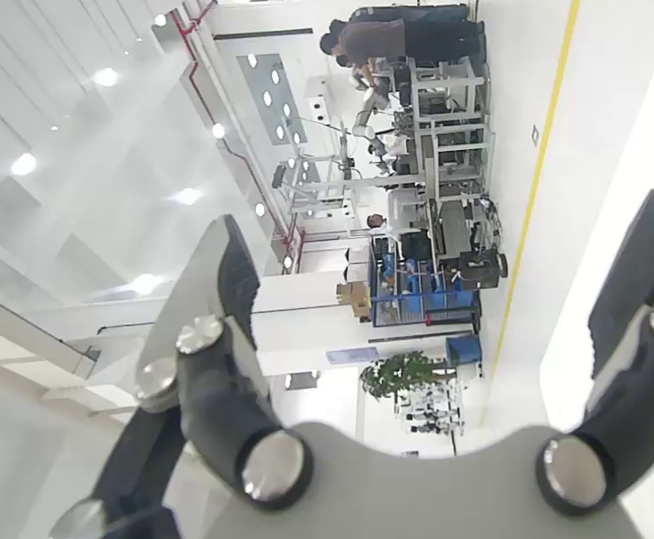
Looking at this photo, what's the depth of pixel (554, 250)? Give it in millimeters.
2397 mm
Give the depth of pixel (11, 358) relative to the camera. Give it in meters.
4.908 m
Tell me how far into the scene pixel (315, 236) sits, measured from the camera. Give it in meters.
6.877 m
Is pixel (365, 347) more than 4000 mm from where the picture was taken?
yes
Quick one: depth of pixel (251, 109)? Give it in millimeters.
6079 mm
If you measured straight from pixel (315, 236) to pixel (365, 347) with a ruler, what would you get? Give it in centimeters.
199.7 cm
